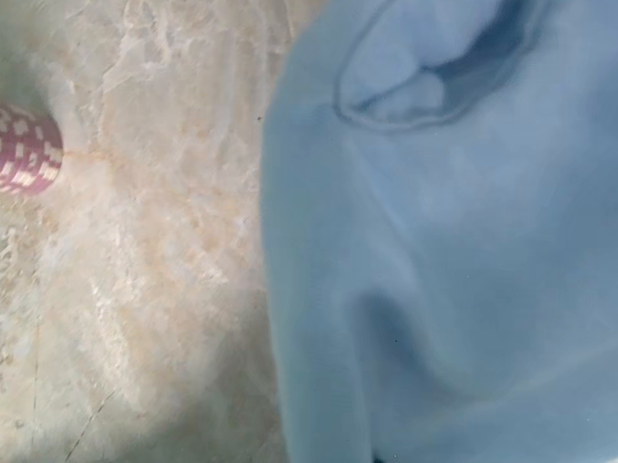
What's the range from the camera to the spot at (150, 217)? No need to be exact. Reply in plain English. The depth at the spot at (150, 217) is 21 cm.
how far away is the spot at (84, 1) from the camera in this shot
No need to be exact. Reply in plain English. The spot at (84, 1) has a depth from the camera of 21 cm.
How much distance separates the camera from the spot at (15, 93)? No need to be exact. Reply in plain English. The spot at (15, 93) is at a depth of 23 cm.
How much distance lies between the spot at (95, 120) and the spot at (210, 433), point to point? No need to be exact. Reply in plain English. The segment joining the spot at (95, 120) and the spot at (210, 433) has a length of 15 cm.
